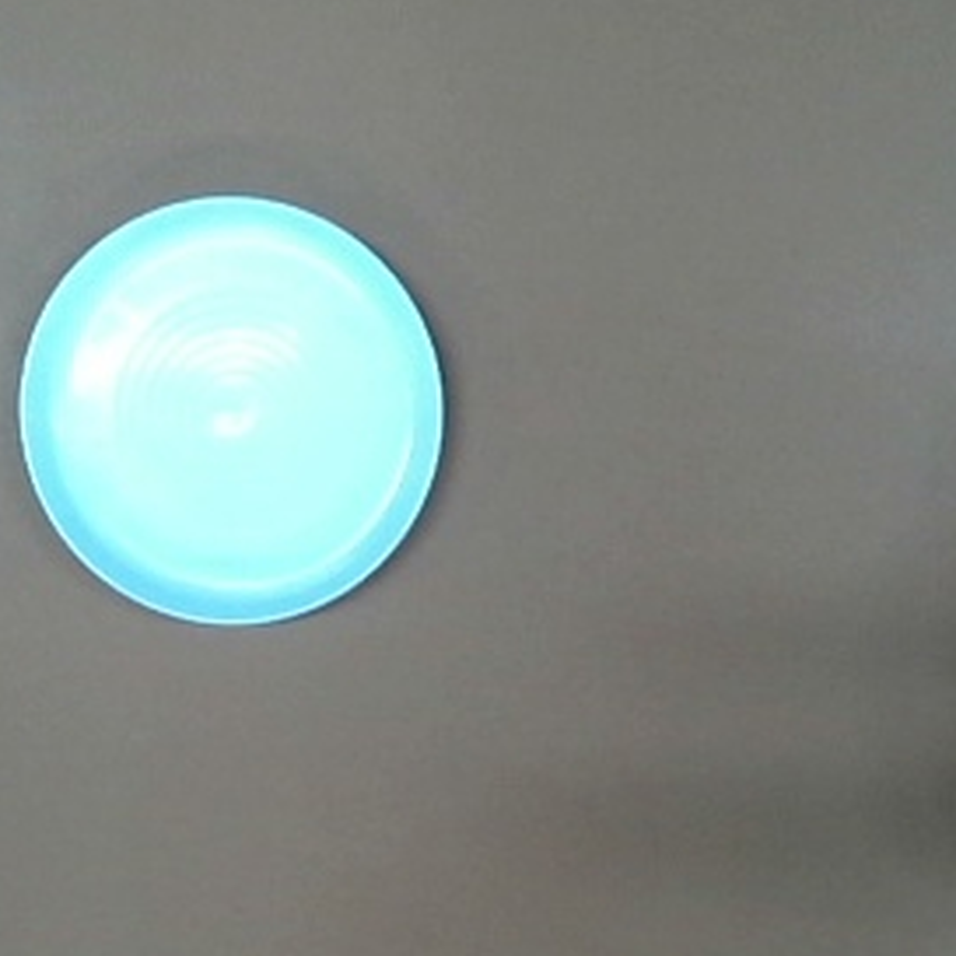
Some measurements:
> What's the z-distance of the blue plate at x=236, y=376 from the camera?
60 centimeters
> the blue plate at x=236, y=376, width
18 centimeters
